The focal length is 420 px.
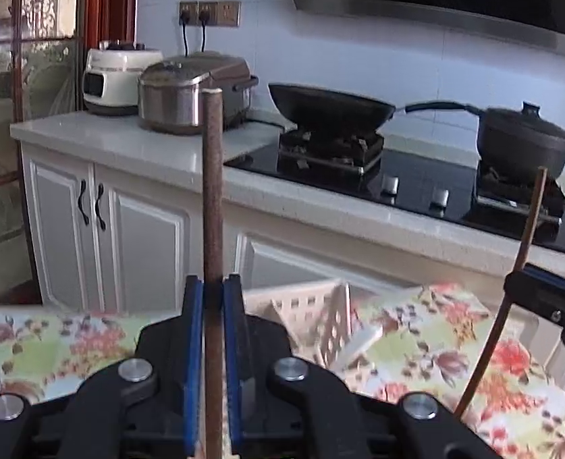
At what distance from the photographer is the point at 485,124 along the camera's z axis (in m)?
0.806

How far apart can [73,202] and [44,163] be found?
0.169 m

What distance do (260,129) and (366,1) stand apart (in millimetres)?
491

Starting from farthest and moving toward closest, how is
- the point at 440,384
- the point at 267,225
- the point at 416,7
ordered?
the point at 416,7
the point at 267,225
the point at 440,384

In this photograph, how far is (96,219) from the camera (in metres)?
1.048

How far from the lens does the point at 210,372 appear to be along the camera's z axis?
0.407ft

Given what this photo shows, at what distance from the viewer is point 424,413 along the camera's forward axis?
70 millimetres

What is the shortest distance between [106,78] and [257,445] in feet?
4.448

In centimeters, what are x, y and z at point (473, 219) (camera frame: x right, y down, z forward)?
(36.3, -1.1, 73.0)

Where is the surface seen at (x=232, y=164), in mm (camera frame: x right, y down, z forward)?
(-106, -139, 879)

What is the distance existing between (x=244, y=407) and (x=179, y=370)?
0.016 metres

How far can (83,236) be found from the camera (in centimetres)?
110.6

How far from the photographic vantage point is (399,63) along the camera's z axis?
112.7 cm

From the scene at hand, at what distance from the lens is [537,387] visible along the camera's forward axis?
0.467m

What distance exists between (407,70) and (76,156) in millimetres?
969

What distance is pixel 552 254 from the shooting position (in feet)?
2.055

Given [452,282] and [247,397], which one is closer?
[247,397]

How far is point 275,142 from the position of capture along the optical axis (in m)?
1.097

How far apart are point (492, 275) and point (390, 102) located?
0.701m

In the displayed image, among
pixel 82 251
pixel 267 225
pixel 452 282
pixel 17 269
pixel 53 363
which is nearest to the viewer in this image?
pixel 53 363

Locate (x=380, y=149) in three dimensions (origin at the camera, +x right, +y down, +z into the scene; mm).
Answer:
(253, -197, 1030)

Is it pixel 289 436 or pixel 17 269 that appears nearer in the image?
pixel 289 436
